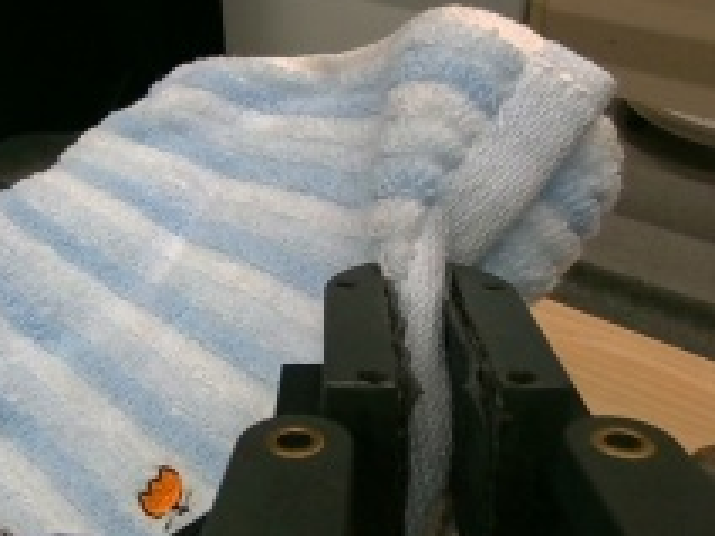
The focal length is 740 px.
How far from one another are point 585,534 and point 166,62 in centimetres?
152.1

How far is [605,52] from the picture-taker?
51.72 inches

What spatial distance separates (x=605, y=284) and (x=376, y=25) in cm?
68.6

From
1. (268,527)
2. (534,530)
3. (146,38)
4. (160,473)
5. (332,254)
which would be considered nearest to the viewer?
(268,527)

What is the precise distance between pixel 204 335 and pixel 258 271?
0.064 ft

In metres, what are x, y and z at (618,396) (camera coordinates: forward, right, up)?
(0.421, 0.150, -0.074)

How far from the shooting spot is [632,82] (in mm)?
1319

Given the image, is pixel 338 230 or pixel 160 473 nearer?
pixel 160 473

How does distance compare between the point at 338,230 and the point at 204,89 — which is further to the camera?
the point at 204,89

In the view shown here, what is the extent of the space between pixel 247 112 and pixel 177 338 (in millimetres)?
73

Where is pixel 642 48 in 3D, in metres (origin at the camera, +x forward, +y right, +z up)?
(1.275, 0.493, 0.379)

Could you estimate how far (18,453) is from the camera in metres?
0.140

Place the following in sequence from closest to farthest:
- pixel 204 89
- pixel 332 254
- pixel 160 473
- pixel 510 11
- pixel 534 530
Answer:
1. pixel 534 530
2. pixel 160 473
3. pixel 332 254
4. pixel 204 89
5. pixel 510 11

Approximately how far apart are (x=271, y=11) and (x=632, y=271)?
93.1 centimetres

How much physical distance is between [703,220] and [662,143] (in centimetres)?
33.9

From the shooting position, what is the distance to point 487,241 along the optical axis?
5.16 inches

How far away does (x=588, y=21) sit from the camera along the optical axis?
1301 mm

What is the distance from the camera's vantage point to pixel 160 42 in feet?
4.730

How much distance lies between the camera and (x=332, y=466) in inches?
2.58

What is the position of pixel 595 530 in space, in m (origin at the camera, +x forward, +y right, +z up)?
(0.061, 0.020, -0.022)

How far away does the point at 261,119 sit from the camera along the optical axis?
197 mm

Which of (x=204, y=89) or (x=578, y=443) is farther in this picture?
(x=204, y=89)

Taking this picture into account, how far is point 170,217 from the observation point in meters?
0.179
